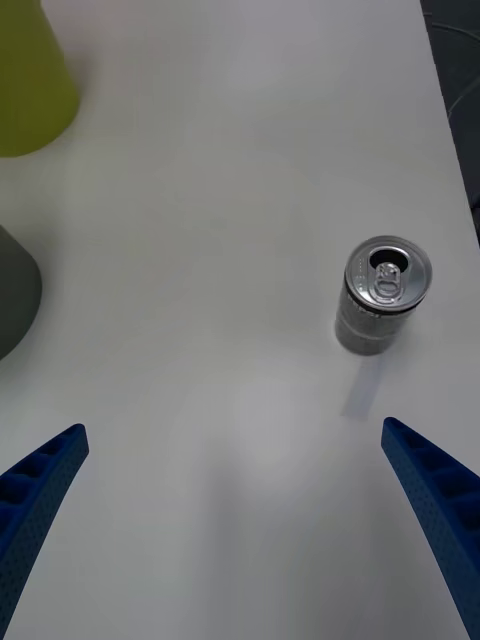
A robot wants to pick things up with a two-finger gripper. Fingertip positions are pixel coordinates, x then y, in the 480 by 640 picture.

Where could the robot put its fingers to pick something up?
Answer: [[329, 275], [434, 310]]

